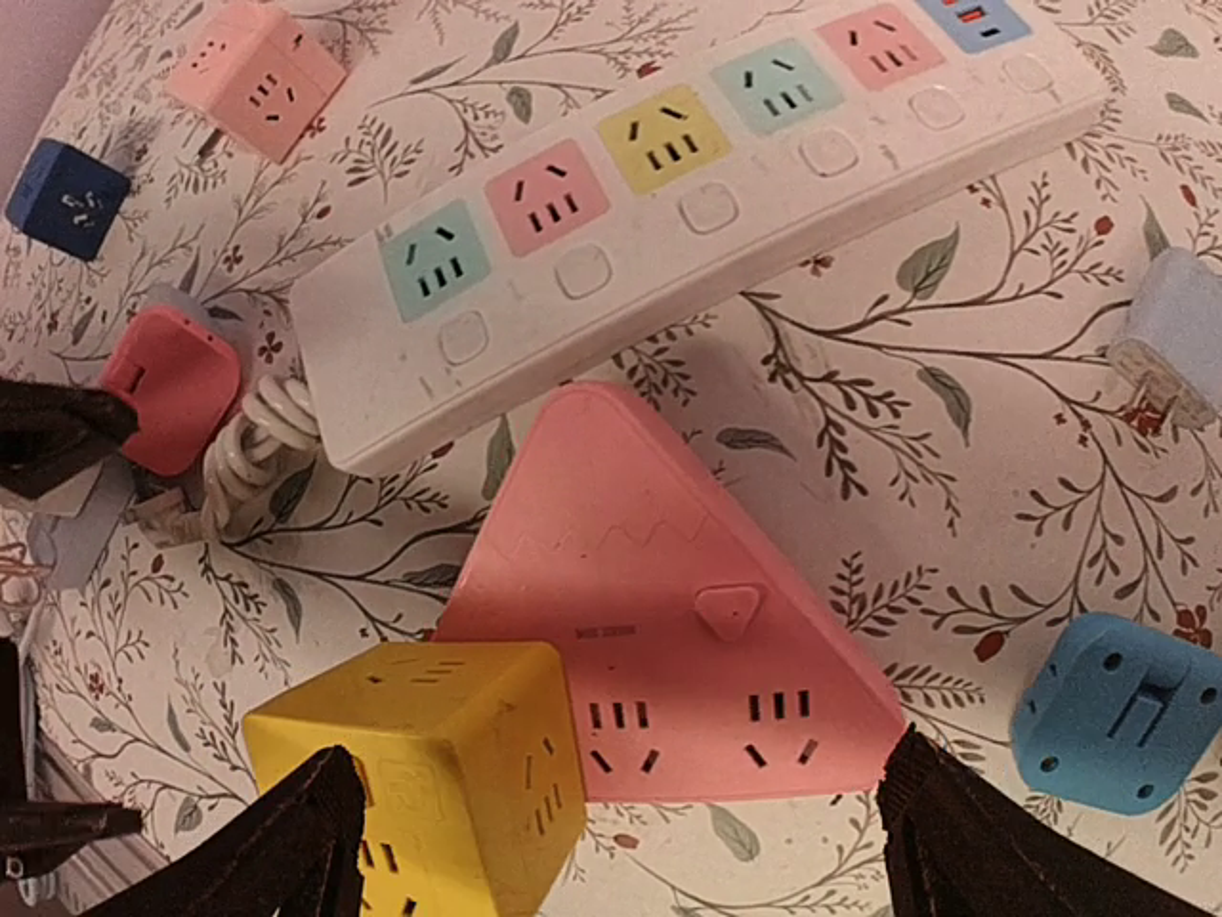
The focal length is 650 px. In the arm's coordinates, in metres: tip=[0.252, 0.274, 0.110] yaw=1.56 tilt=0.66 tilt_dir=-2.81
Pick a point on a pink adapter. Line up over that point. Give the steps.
Pink adapter: pixel (718, 686)
Going straight down, the gripper lands at: (685, 703)
Error right in the picture ~ 0.008 m
Error up in the picture ~ 0.005 m
Picture right, in the arm's axes = (cos(yaw), sin(yaw)) = (cos(1.56), sin(1.56)) = (0.011, 1.000)
Picture up, in the arm's axes = (-sin(yaw), cos(yaw)) = (-1.000, 0.011)
Move = error right * picture right + error up * picture up = 0.008 * (0.011, 1.000) + 0.005 * (-1.000, 0.011) = (-0.005, 0.008) m
Target = tip + move = (0.252, 0.274) + (-0.005, 0.008) = (0.247, 0.282) m
Length of the move = sqrt((-0.005)**2 + 0.008**2) = 0.009 m
Lined up already (within 0.02 m)? 0.009 < 0.02, so yes
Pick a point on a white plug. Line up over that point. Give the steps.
White plug: pixel (1165, 352)
Going straight down, the gripper lands at: (685, 703)
Error right in the picture ~ 0.149 m
Error up in the picture ~ 0.087 m
Picture right, in the arm's axes = (cos(yaw), sin(yaw)) = (cos(1.56), sin(1.56)) = (0.011, 1.000)
Picture up, in the arm's axes = (-sin(yaw), cos(yaw)) = (-1.000, 0.011)
Move = error right * picture right + error up * picture up = 0.149 * (0.011, 1.000) + 0.087 * (-1.000, 0.011) = (-0.085, 0.150) m
Target = tip + move = (0.252, 0.274) + (-0.085, 0.150) = (0.167, 0.424) m
Length of the move = sqrt((-0.085)**2 + 0.150**2) = 0.172 m
Lined up already (within 0.02 m)? 0.172 >= 0.02, so no
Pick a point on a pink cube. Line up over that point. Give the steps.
Pink cube: pixel (256, 75)
Going straight down, the gripper lands at: (685, 703)
Error right in the picture ~ -0.176 m
Error up in the picture ~ 0.245 m
Picture right, in the arm's axes = (cos(yaw), sin(yaw)) = (cos(1.56), sin(1.56)) = (0.011, 1.000)
Picture up, in the arm's axes = (-sin(yaw), cos(yaw)) = (-1.000, 0.011)
Move = error right * picture right + error up * picture up = -0.176 * (0.011, 1.000) + 0.245 * (-1.000, 0.011) = (-0.247, -0.173) m
Target = tip + move = (0.252, 0.274) + (-0.247, -0.173) = (0.005, 0.101) m
Length of the move = sqrt((-0.247)**2 + (-0.173)**2) = 0.302 m
Lined up already (within 0.02 m)? 0.302 >= 0.02, so no
